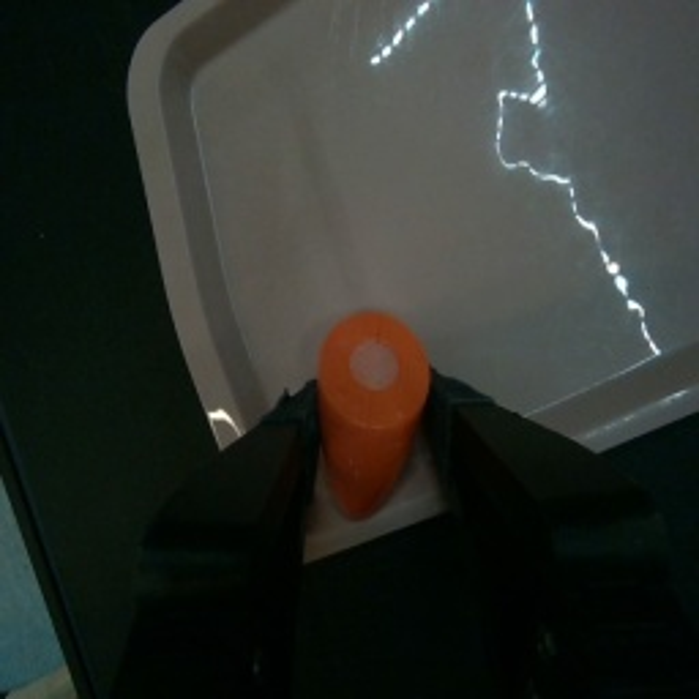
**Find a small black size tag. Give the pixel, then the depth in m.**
I can't find the small black size tag in this picture.

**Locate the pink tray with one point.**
[520, 260]

